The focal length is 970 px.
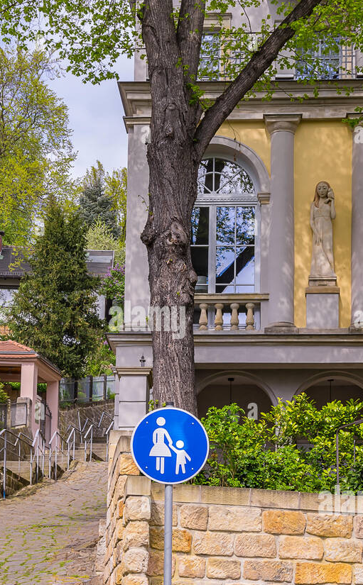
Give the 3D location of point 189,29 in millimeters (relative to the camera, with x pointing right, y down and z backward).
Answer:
(97, -3434, -12878)

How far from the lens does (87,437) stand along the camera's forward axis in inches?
1325

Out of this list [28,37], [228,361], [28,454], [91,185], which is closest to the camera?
[28,37]

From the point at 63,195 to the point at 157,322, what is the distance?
35.3m

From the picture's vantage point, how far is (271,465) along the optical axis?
9557 mm

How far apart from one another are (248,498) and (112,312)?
31988 millimetres

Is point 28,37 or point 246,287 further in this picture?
point 246,287

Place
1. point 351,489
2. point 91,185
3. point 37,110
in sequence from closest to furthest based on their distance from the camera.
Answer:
point 351,489, point 37,110, point 91,185

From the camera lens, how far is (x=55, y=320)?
37.8m

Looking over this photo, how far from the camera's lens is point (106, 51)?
1470cm

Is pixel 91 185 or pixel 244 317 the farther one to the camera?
pixel 91 185

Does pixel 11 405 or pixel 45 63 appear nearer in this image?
pixel 11 405

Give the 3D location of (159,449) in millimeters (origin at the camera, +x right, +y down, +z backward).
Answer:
(-163, 1174, -7142)

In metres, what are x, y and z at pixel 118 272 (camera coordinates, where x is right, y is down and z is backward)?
(-2.70, -0.85, -41.82)

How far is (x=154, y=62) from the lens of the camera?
12438mm

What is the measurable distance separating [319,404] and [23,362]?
1242cm

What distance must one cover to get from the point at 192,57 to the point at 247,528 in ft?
22.0

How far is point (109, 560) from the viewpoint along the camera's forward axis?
1118 cm

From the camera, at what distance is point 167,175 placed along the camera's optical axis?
1182 cm

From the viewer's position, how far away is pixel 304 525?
28.3 feet

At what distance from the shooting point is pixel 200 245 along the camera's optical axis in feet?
63.3

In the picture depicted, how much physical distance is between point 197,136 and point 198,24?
5.20ft

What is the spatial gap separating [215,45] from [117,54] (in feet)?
9.21
